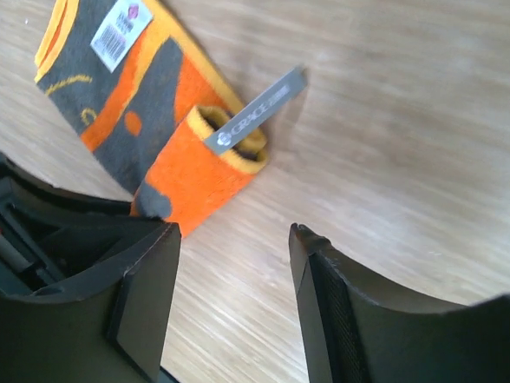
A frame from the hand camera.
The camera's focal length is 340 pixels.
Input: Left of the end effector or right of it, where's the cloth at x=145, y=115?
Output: left
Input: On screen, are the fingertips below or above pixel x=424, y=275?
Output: above
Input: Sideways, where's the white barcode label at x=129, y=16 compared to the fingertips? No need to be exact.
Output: left 7 centimeters
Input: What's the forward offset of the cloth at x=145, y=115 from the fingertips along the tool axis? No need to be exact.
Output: approx. 12 centimeters
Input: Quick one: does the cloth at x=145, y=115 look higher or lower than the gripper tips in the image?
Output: higher
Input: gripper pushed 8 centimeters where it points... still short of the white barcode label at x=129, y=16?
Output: yes
